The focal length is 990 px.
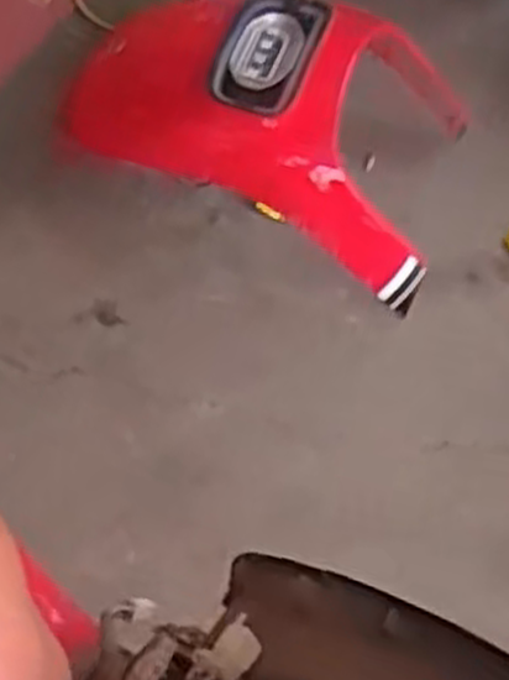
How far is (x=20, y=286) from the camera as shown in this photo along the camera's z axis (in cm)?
141.3

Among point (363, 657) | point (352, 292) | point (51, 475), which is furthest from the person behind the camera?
point (352, 292)

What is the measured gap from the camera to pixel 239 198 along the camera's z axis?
1.510m

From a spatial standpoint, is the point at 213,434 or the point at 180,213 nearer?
the point at 213,434

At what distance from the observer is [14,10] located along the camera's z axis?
153.0cm

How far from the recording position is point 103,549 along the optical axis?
1358mm

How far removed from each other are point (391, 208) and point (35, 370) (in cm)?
66.7

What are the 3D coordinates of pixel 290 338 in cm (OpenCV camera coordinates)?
(5.0, -0.5, 144.4)

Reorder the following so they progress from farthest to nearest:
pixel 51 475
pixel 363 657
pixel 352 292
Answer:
pixel 352 292 → pixel 51 475 → pixel 363 657

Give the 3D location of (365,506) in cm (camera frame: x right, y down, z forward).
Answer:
(14.4, 21.8, 139.2)

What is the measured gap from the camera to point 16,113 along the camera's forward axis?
152.1 centimetres

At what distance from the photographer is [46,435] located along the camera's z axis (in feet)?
4.458

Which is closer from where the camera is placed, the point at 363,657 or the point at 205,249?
the point at 363,657

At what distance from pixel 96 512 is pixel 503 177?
0.859 metres

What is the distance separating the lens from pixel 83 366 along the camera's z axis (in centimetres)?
137.9

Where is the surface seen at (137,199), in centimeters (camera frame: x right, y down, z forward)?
(-18.0, -21.6, 151.0)

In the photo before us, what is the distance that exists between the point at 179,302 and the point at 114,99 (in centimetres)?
33.4

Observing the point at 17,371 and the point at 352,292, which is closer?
the point at 17,371

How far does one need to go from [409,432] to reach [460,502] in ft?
0.373

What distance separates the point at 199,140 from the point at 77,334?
33.1cm

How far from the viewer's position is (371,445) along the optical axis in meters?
1.440

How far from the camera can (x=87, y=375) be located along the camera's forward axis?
4.504ft

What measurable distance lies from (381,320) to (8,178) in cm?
60.9
